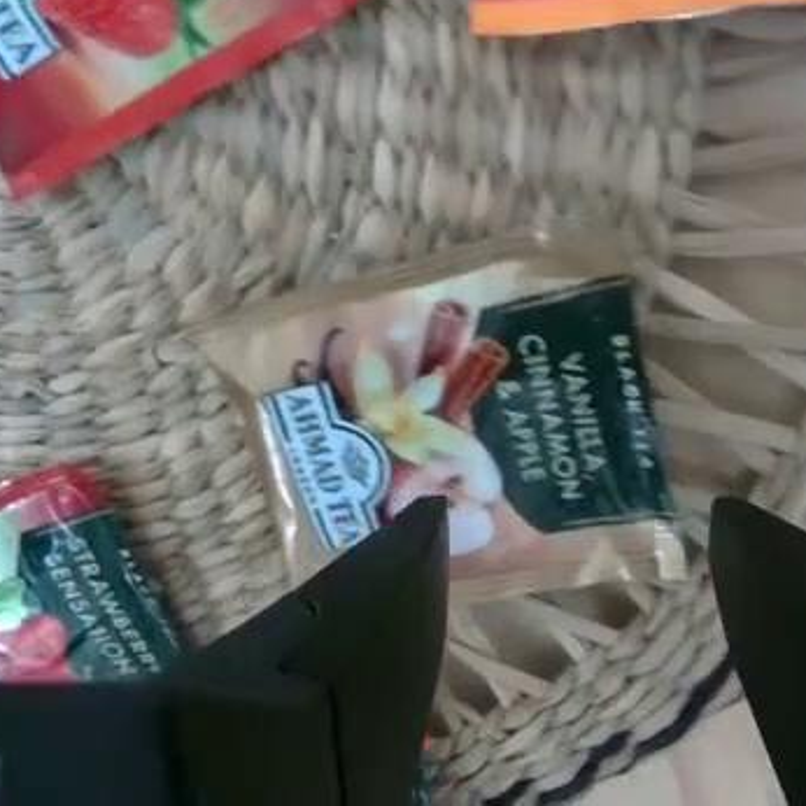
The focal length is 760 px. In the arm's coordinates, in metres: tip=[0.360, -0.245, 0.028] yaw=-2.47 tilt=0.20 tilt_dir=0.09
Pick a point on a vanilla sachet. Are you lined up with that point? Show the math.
Vanilla sachet: at (460, 434)
Where the gripper would land: (591, 461)
Error right in the image ≈ -0.023 m
Error up in the image ≈ 0.004 m
Image right, in the arm's axes = (cos(yaw), sin(yaw)) = (cos(-2.47), sin(-2.47)) = (-0.783, -0.622)
Image up, in the arm's axes = (-sin(yaw), cos(yaw)) = (0.622, -0.783)
Move = error right × image right + error up × image up = -0.023 × (-0.783, -0.622) + 0.004 × (0.622, -0.783) = (0.020, 0.011) m
New position = tip + move = (0.360, -0.245) + (0.020, 0.011) = (0.380, -0.234) m
Distance to move = √(0.020² + 0.011²) = 0.023 m
Lined up (within 0.02 m)? 0.023 ≥ 0.02, so no
